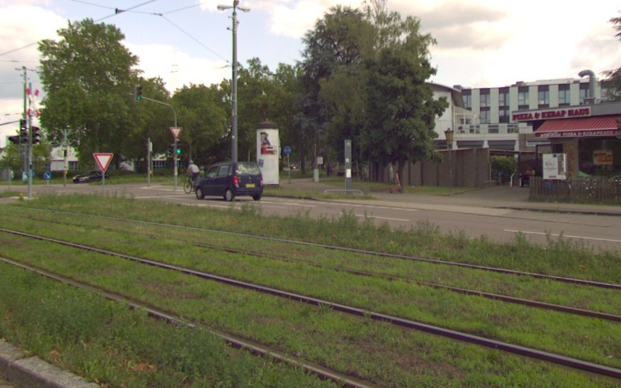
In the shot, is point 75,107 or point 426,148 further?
point 75,107

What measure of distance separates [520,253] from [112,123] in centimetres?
6128

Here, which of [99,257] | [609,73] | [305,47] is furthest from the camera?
[305,47]

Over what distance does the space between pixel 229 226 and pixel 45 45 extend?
60.7 meters

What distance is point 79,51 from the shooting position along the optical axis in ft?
213

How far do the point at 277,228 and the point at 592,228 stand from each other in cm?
763

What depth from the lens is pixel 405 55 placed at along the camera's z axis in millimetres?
33789

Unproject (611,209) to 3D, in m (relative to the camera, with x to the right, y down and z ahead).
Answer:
(10.67, 0.54, 20.08)

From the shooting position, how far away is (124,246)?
10.6 meters

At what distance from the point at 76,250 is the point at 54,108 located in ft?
190

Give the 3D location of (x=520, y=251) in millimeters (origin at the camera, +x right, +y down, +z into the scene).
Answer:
(3285, 871, 8945)

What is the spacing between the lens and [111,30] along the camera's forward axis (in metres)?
67.2

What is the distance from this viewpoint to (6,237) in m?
12.6

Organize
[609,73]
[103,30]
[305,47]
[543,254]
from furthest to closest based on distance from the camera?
[103,30] → [305,47] → [609,73] → [543,254]

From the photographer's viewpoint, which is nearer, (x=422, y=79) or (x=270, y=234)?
(x=270, y=234)

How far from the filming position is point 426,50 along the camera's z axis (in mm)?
34044

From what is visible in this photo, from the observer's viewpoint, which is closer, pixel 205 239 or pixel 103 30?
pixel 205 239

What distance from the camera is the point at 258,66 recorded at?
199 feet

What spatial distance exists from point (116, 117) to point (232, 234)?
5633cm

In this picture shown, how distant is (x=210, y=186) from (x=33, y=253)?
15.4 meters

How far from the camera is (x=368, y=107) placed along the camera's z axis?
3243 cm

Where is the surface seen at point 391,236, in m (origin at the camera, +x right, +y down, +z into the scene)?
(1.51, 0.76, 10.74)

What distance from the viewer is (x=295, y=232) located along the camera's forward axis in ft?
40.4
